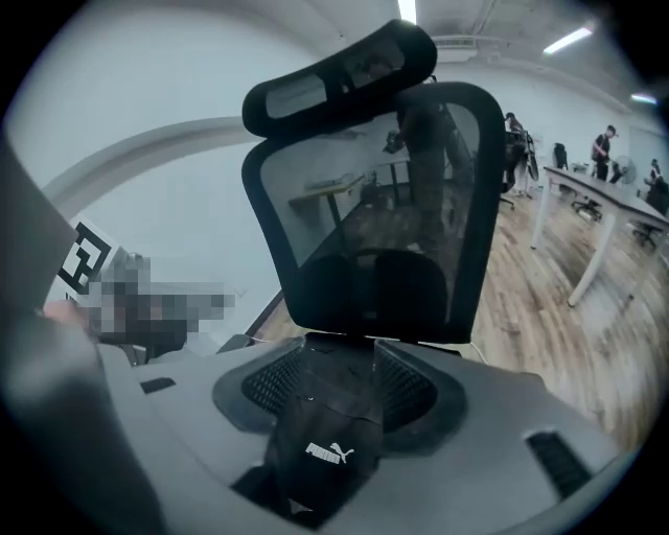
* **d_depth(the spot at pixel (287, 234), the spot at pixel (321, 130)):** 11 centimeters
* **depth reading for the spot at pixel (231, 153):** 86 centimeters
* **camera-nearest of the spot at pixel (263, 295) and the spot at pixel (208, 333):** The spot at pixel (208, 333)
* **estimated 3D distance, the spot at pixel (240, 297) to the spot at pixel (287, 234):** 91 centimeters
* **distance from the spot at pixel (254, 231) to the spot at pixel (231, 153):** 61 centimeters
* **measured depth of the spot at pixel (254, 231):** 109 centimeters
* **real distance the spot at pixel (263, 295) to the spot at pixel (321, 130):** 119 centimeters
